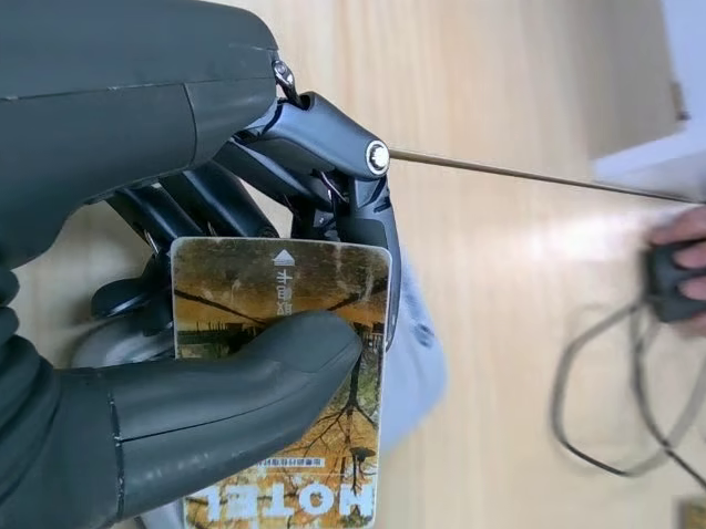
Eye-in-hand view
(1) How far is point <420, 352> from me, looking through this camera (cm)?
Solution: About 21.3 centimetres from the camera.
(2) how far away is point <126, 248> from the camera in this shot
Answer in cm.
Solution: Somewhere near 16.8 centimetres.
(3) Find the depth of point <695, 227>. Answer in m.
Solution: It's about 0.384 metres away.
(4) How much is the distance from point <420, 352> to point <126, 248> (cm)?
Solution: They're about 12.7 centimetres apart.
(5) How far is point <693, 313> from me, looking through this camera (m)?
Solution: Maybe 0.383 metres.
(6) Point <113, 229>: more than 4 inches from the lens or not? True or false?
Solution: true
